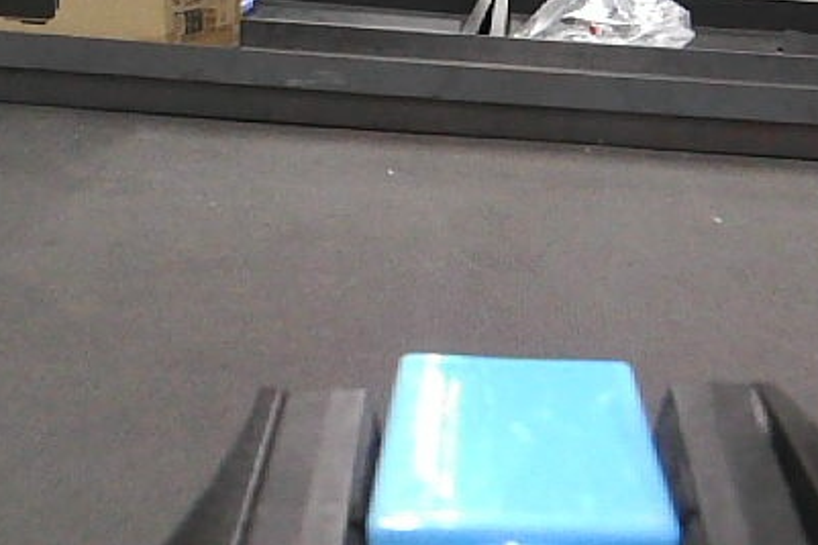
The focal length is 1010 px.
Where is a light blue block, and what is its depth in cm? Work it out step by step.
Position in the image: (515, 466)
Edges: (368, 531), (678, 531)
Apparent size = 678 − 368 = 310 px
Physical size ≈ 2.7 cm
Depth = focal length × physical size / apparent size = 1010 × 2.7 / 310 = 8.8 cm
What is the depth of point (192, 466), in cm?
55.1
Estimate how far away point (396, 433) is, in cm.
10.0
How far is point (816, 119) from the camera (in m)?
1.025
